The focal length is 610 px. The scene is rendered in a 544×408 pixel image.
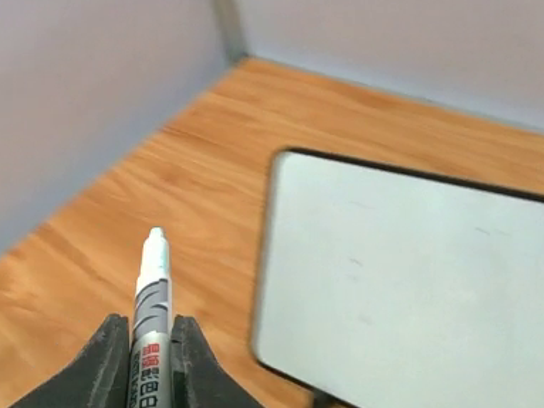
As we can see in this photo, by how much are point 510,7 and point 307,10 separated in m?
0.290

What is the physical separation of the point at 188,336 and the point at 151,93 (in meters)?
0.885

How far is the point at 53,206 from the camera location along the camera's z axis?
0.892 metres

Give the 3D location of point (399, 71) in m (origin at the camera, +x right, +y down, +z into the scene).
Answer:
(0.167, -0.176, 0.874)

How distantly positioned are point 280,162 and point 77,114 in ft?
1.516

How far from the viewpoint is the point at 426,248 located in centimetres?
47.0

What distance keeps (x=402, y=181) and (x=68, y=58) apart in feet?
1.826

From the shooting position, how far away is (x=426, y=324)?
0.477m

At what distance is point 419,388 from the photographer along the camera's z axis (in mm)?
486

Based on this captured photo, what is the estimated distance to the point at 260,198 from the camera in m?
0.780

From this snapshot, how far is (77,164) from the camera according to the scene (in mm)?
906

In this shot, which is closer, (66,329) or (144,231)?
(66,329)

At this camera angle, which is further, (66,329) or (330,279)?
(66,329)

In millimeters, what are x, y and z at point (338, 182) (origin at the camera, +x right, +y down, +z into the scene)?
(51, -16, 504)

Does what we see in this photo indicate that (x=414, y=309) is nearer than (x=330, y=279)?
Yes

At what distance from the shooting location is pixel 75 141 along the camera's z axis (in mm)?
889

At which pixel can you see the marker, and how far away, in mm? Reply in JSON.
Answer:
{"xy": [149, 340], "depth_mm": 135}

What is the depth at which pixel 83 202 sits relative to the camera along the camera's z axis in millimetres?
847

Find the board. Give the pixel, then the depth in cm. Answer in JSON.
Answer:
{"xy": [462, 304], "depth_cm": 46.2}
